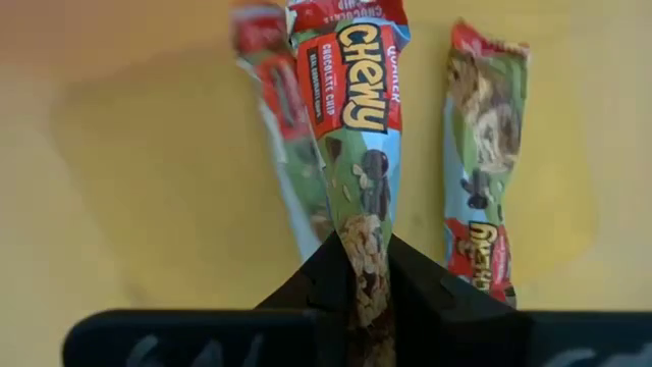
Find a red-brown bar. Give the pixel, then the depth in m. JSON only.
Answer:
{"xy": [357, 102], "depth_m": 0.079}

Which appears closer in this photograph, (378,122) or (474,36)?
(378,122)

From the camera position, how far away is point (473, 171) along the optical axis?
154mm

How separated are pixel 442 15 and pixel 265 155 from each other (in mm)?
111

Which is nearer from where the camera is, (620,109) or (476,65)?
(476,65)

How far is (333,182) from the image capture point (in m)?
0.080

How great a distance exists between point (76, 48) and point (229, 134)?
64 millimetres

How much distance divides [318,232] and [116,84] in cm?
9.9

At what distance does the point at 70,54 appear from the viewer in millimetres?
126

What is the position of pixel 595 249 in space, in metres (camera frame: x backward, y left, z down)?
(-0.216, -0.175, 0.041)

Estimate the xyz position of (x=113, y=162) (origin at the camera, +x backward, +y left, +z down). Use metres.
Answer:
(-0.135, 0.087, -0.010)

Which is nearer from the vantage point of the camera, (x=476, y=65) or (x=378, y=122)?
(x=378, y=122)

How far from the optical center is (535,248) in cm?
20.2

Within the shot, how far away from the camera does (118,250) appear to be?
14.0 centimetres

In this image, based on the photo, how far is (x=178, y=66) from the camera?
13.5 centimetres

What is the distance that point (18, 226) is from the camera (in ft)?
0.430

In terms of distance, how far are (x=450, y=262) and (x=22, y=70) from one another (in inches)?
7.70

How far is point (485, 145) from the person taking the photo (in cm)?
15.3
